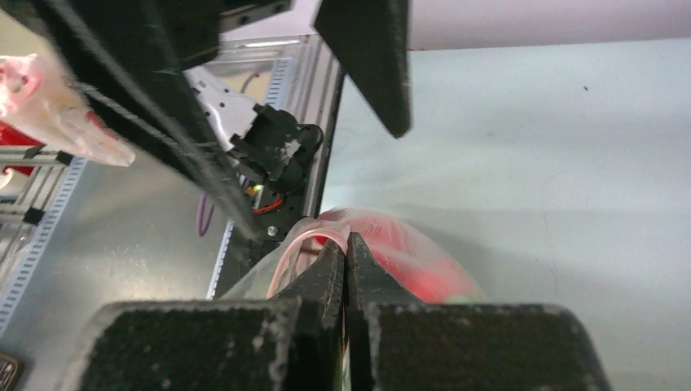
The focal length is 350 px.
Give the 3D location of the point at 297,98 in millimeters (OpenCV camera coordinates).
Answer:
(-89, -172, 616)

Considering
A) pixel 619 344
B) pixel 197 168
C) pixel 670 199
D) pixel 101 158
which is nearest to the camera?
pixel 197 168

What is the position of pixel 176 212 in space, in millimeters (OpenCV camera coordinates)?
(-282, 25, 573)

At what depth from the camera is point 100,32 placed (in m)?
0.09

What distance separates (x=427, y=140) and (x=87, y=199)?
60.6 centimetres

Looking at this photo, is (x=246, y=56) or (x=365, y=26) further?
(x=246, y=56)

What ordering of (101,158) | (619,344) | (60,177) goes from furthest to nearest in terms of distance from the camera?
1. (60,177)
2. (101,158)
3. (619,344)

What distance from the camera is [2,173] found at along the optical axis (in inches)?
26.51

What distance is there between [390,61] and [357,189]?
36.6cm

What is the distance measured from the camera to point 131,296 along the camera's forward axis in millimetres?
527

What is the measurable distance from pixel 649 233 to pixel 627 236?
0.076 feet

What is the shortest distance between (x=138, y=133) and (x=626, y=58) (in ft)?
2.14

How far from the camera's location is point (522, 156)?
48.8cm

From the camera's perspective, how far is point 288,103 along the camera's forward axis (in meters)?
0.62

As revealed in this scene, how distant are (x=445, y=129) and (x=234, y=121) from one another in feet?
1.01

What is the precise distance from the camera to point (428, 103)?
558 mm

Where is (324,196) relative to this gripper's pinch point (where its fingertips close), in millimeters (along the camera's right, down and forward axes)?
(-35, -18, 378)

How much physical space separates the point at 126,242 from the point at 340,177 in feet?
1.21

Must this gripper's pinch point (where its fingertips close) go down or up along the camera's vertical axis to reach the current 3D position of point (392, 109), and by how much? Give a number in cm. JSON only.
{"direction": "up", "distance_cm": 6.0}

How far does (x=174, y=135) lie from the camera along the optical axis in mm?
109

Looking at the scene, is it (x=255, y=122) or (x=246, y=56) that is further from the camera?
(x=246, y=56)

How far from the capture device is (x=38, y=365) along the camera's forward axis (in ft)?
1.68

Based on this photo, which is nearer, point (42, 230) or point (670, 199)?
point (670, 199)

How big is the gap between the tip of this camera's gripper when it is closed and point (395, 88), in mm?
73

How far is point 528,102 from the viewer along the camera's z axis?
1.711ft

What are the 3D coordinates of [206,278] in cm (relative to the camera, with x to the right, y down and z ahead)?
(-20.8, 11.9, 51.3)

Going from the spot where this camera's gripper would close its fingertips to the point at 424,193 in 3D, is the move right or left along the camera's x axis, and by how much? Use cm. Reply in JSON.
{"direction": "right", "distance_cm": 10.8}
